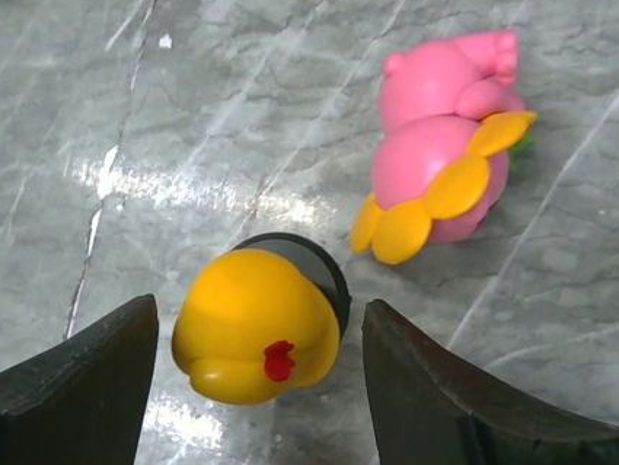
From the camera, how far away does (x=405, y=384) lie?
0.316ft

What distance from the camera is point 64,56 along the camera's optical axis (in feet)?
0.690

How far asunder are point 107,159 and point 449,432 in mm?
166

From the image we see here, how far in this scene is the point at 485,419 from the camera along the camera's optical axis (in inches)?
2.89

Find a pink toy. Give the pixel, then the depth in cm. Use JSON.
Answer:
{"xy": [440, 143], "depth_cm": 14.2}

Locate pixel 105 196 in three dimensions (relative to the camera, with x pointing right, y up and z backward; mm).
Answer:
(-73, 13, -200)

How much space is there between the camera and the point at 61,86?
0.209 m

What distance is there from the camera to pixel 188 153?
0.649 ft

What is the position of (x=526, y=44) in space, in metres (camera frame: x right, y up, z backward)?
(0.069, 0.060, -0.187)

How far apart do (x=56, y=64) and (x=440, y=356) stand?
181mm

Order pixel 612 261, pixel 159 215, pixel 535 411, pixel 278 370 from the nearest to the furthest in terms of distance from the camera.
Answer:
1. pixel 535 411
2. pixel 278 370
3. pixel 612 261
4. pixel 159 215

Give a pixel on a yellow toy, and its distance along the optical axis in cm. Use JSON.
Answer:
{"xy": [254, 325], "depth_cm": 12.8}

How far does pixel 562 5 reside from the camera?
0.614 ft

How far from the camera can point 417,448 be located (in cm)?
8.8

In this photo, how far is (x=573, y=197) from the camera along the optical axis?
0.586 ft

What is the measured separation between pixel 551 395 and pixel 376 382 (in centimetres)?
7.6

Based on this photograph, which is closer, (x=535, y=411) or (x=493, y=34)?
(x=535, y=411)

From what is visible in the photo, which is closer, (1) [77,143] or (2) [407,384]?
(2) [407,384]

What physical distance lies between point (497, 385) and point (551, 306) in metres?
0.094
